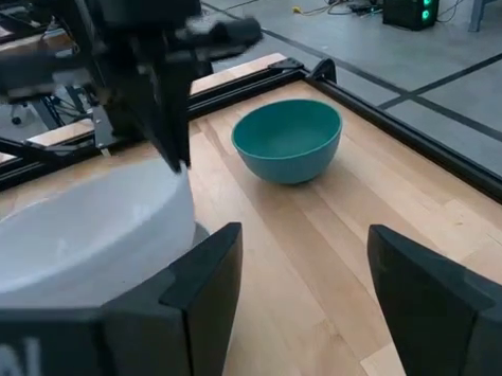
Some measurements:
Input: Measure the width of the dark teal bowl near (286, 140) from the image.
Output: 14.5 centimetres.
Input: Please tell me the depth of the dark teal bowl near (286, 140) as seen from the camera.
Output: 53.4 centimetres.
